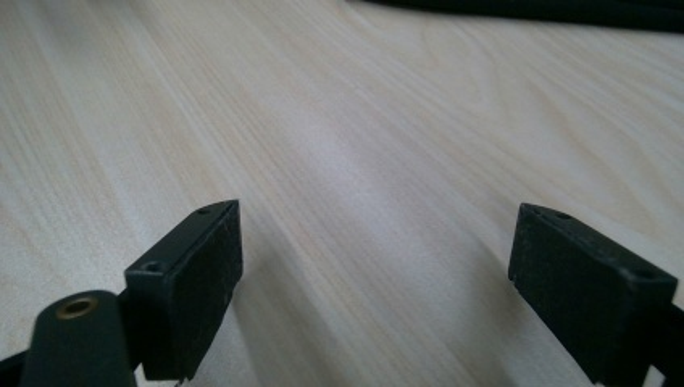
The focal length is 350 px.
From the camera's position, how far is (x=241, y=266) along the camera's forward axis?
103mm

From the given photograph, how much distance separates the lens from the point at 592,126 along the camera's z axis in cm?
13.1

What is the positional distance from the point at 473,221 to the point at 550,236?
38 mm

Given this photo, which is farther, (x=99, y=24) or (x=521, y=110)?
(x=99, y=24)

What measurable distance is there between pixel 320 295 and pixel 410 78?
92 millimetres

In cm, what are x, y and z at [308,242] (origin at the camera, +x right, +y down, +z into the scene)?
(-1.0, 1.5, 10.9)

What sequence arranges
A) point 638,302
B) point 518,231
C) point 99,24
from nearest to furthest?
point 638,302 → point 518,231 → point 99,24

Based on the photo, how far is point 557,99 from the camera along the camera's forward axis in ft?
0.449

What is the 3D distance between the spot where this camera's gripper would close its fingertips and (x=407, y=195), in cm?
1.5

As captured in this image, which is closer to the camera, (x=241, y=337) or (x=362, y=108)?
(x=241, y=337)

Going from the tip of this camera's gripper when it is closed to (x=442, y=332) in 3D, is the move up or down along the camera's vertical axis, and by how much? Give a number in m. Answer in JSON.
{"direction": "down", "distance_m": 0.033}

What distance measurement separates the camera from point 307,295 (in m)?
0.102

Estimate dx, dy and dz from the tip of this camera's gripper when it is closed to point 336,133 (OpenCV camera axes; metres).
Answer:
(-0.011, -0.028, 0.016)

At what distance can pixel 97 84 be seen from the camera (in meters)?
0.139

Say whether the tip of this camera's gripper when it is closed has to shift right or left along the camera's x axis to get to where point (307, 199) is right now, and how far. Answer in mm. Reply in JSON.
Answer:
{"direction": "left", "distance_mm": 20}

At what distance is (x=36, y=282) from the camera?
10.3 centimetres

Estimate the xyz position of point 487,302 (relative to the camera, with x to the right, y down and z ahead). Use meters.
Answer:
(0.043, 0.032, 0.102)

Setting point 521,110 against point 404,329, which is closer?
point 404,329

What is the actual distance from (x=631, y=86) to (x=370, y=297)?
13.6 cm

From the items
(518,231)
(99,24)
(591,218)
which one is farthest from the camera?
(99,24)

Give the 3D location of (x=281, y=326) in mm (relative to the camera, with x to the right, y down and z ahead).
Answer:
(-17, 38, 99)

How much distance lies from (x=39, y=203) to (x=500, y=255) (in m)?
0.150

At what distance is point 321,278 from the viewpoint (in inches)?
4.11

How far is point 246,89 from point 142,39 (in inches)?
2.22

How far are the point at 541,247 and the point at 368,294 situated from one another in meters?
0.047

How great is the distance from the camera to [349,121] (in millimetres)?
131

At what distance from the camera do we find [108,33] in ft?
0.499
